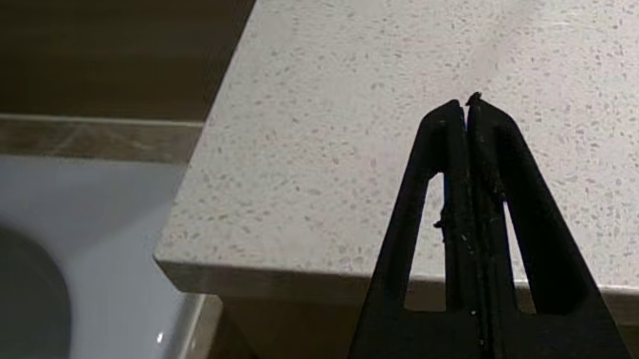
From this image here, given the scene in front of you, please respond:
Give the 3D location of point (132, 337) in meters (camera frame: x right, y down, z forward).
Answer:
(-0.156, 0.134, 0.563)

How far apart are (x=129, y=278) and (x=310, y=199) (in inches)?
12.46

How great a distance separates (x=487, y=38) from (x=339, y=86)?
10.4 cm

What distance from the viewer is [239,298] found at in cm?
37.3

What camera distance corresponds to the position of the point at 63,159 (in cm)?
69.9

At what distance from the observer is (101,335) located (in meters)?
0.568

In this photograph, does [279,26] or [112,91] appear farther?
[112,91]

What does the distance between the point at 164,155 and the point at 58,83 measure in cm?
14.0

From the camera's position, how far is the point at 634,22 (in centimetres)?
38.2

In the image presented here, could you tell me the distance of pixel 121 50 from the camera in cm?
65.9

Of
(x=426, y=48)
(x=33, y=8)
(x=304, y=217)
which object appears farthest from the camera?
(x=33, y=8)

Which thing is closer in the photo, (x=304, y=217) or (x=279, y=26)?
(x=304, y=217)

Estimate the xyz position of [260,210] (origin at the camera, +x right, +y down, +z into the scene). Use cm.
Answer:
(-3.0, 1.6, 34.3)

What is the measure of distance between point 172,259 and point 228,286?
0.034 metres

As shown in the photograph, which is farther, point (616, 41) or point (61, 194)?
point (61, 194)

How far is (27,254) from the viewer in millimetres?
692

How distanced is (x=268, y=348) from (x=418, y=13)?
0.829ft

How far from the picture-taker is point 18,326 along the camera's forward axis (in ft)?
2.917

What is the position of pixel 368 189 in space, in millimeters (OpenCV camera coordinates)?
(27, 6, 339)

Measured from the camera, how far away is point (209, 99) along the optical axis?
70.0cm

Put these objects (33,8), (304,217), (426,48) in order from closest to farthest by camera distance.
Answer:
1. (304,217)
2. (426,48)
3. (33,8)

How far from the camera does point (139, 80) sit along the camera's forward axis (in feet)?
2.268

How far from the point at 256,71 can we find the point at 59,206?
351 mm
